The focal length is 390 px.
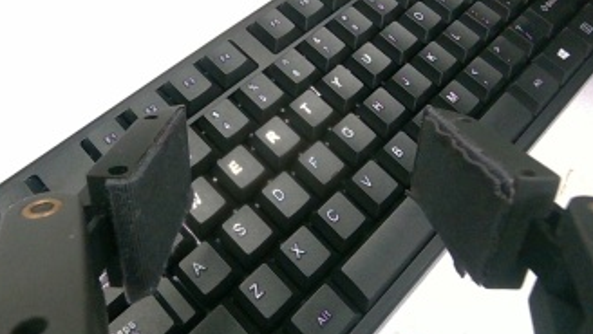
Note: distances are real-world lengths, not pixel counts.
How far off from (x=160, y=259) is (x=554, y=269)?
0.080m

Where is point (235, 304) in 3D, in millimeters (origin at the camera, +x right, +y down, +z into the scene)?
(-20, 46, 128)

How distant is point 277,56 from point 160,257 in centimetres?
10.9

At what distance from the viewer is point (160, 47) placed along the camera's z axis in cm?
18.7

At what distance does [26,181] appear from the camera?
134 mm

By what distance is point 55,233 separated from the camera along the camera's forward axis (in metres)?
0.065

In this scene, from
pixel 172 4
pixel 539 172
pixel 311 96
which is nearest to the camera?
pixel 539 172

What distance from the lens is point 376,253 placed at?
13.9 centimetres

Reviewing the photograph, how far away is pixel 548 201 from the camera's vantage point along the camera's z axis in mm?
77

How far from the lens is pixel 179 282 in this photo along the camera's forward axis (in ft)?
0.424

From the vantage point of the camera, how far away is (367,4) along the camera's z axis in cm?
18.4

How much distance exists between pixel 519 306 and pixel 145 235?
5.75 inches

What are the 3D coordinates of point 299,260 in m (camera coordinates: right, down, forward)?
(0.001, 0.032, 0.133)

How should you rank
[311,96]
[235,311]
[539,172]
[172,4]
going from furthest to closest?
[172,4]
[311,96]
[235,311]
[539,172]

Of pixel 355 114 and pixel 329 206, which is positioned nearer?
pixel 329 206

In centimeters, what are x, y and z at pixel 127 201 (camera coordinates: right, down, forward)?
(-3.3, 0.7, 7.5)

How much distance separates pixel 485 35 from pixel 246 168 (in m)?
0.131

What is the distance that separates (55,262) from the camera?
0.194 ft

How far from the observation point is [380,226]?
5.66 inches

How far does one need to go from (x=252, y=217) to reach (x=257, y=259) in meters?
0.015

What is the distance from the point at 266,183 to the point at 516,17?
15.3 centimetres

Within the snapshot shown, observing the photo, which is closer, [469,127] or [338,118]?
[469,127]

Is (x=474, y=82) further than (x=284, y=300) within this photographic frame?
Yes
